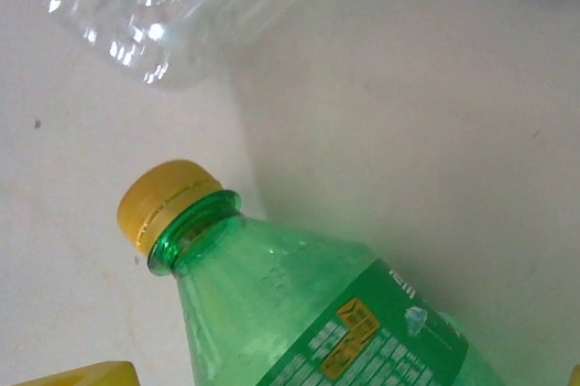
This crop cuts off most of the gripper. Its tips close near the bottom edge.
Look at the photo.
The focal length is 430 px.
The forward distance from the fingertips along the tool axis to the yellow cap near (167,197) is 0.032 m.
The left/right gap between the gripper fingers and the yellow cap near (167,197) measures 0.047 m to the left.
Aligning the fingers with the yellow cap near (167,197), as seen in the wrist camera, takes a vertical move of 0.030 m up.
